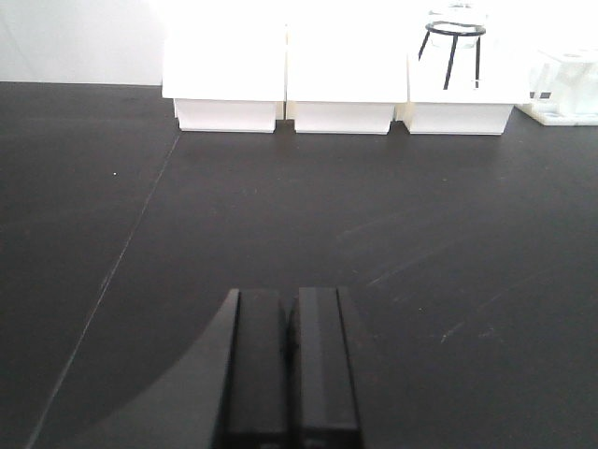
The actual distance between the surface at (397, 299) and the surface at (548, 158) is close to 35 cm.
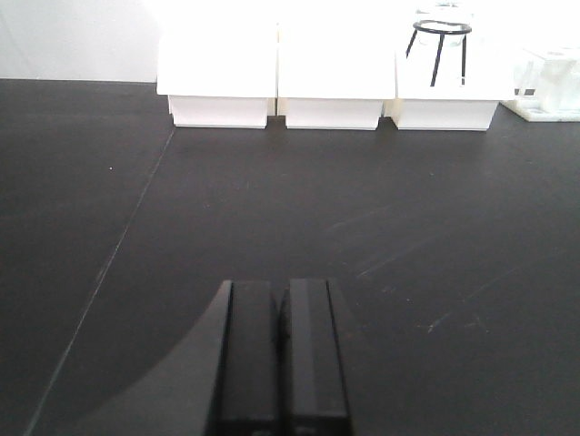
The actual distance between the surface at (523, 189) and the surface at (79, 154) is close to 51 cm.
